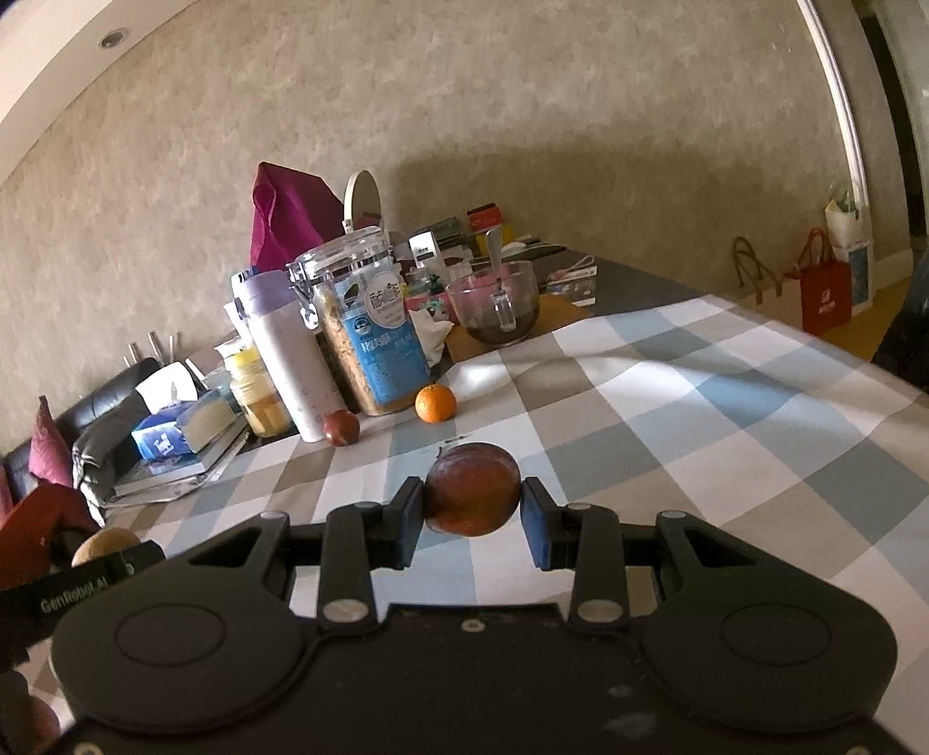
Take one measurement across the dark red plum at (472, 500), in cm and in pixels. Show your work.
Actual size ~ 3.2 cm
Edges: (472, 442), (472, 536)
Size in pixels = 536 - 442 = 94 px
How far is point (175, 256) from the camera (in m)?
1.387
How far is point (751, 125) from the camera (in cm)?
134.4
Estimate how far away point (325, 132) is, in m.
1.297
